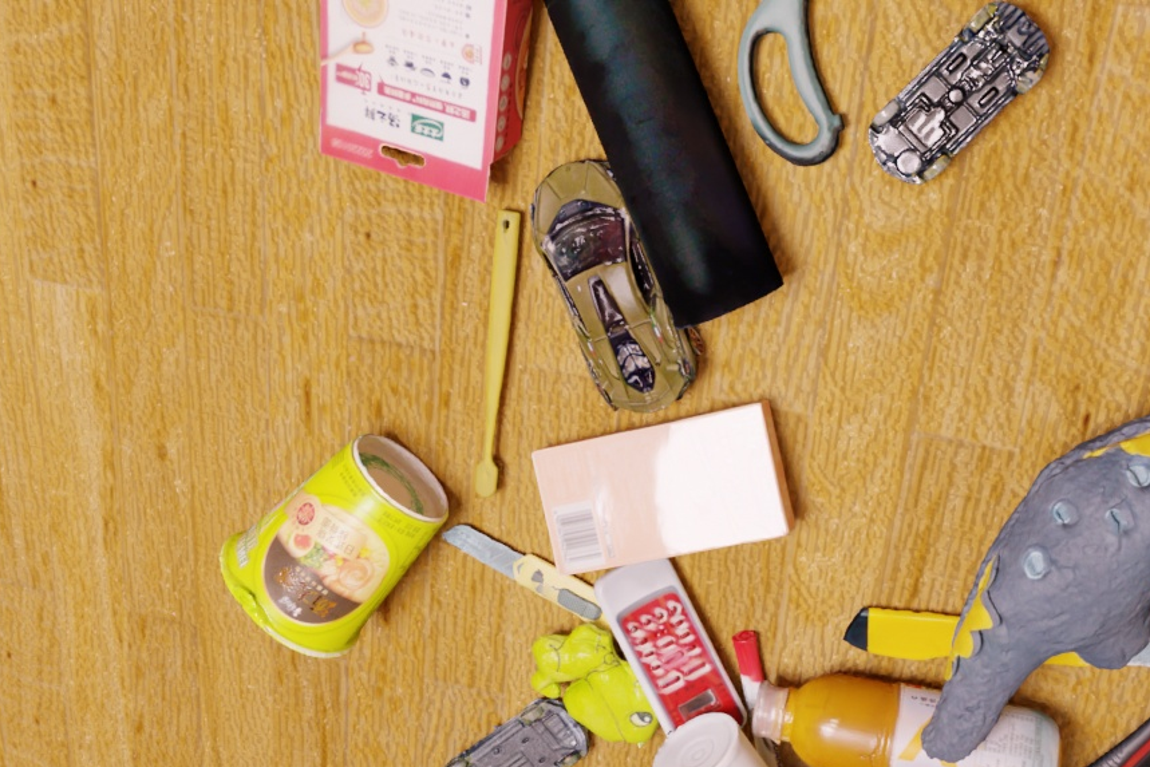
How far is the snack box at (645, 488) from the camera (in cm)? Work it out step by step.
Edge pixels: (544, 518), (783, 466)
Real span parallel to the image plane ≈ 15.5 cm
Span in pixels = √((783 - 544)² + (518 - 466)²) = 245 px
Focal length ≈ 1230 px
Depth = focal length · real span / span in pixels = 1230 · 15.5 / 245 = 77.8 cm
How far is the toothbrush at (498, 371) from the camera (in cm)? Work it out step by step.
Edge pixels: (510, 210), (483, 497)
Real span parallel to the image plane ≈ 18.6 cm
Span in pixels = √((510 - 483)² + (497 - 210)²) = 288 px
Depth = focal length · real span / span in pixels = 1230 · 18.6 / 288 = 79.4 cm
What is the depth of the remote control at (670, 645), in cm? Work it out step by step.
Edge pixels: (656, 560), (741, 723)
Real span parallel to the image plane ≈ 12.2 cm
Span in pixels = √((741 - 656)² + (723 - 560)²) = 184 px
Depth = focal length · real span / span in pixels = 1230 · 12.2 / 184 = 81.6 cm
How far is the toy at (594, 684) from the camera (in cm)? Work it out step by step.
Edge pixels: (556, 634), (625, 742)
Real span parallel to the image plane ≈ 8.8 cm
Span in pixels = √((625 - 556)² + (742 - 634)²) = 128 px
Depth = focal length · real span / span in pixels = 1230 · 8.8 / 128 = 84.6 cm
